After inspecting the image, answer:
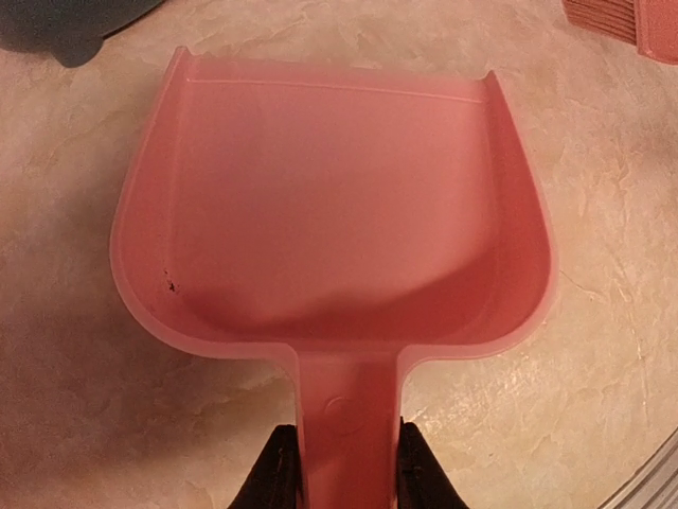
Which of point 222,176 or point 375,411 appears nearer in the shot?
point 375,411

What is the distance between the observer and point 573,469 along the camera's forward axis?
17.9cm

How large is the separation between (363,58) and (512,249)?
151 millimetres

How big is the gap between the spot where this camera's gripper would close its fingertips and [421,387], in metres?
0.09

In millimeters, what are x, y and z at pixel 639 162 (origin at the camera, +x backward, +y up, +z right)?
(-226, 74, 239)

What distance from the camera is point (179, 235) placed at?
0.411 ft

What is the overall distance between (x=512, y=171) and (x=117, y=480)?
24.0 cm

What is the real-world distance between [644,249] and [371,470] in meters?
0.26

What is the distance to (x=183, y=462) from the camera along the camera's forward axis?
15.7cm

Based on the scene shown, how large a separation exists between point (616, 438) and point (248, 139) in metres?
0.29

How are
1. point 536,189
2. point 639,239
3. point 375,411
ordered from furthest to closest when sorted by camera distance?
point 639,239
point 536,189
point 375,411

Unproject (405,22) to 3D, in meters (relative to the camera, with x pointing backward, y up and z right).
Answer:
(-0.217, 0.156, 0.044)

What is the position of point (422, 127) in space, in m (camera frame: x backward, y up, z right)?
(-0.144, 0.052, 0.033)

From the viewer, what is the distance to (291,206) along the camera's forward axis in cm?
13.3

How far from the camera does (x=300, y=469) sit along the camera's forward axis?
0.250 feet

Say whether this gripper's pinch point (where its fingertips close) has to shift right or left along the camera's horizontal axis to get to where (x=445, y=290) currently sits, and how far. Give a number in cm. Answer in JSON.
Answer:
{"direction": "right", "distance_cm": 3.6}

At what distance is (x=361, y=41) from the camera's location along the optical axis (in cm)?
20.9

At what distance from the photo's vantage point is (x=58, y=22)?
0.14m

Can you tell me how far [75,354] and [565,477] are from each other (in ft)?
0.97

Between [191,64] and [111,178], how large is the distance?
82mm

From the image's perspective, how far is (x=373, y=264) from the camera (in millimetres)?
132

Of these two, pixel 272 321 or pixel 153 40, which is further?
pixel 153 40

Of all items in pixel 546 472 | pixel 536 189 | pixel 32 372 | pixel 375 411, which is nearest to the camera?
pixel 375 411

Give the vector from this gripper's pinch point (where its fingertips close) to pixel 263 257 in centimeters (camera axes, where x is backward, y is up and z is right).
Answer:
(-3.4, 5.0, -2.8)

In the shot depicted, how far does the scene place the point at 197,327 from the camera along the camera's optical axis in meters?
0.11

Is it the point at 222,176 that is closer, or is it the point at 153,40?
the point at 222,176

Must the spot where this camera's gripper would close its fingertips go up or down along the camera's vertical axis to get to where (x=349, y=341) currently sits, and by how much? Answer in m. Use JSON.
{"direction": "up", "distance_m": 0.022}
